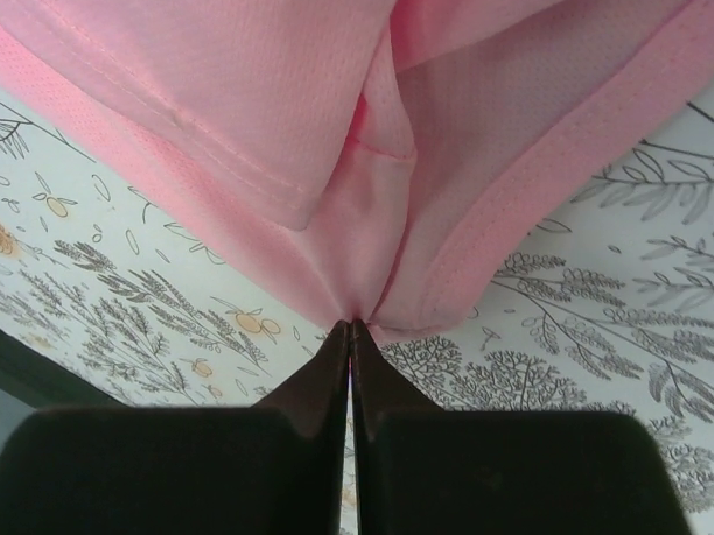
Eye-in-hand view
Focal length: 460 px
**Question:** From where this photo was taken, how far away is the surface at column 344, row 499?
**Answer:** 6.5 cm

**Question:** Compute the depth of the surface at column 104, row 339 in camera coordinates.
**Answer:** 24.9 cm

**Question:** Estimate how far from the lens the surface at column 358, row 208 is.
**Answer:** 11.9 cm

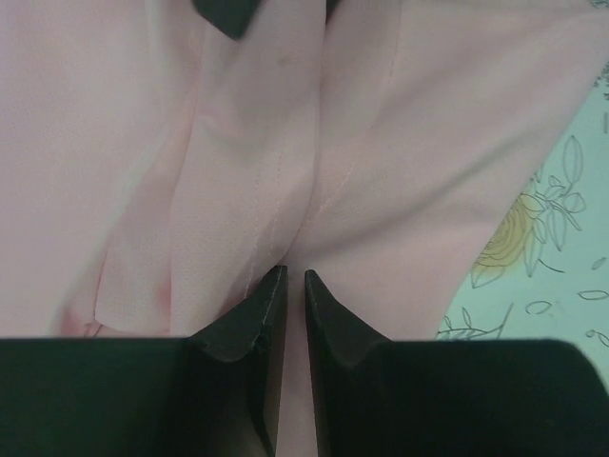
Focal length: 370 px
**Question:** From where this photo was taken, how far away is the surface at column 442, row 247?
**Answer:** 15.2 cm

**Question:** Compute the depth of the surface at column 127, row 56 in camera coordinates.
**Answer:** 15.1 cm

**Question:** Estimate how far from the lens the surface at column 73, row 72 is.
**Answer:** 15.2 cm

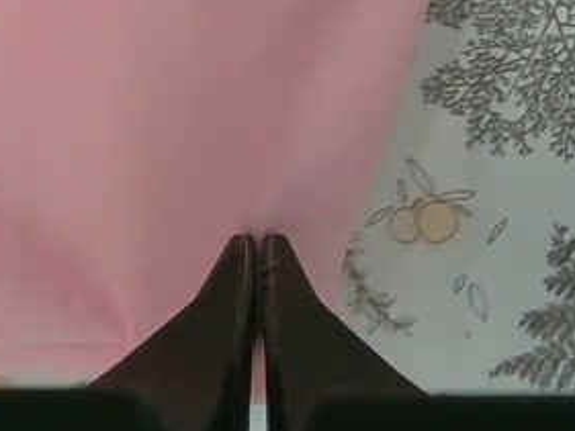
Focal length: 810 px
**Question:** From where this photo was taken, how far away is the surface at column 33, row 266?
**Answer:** 19.3 cm

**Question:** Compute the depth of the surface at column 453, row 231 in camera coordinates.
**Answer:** 19.3 cm

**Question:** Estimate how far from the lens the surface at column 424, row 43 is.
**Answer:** 18.3 cm

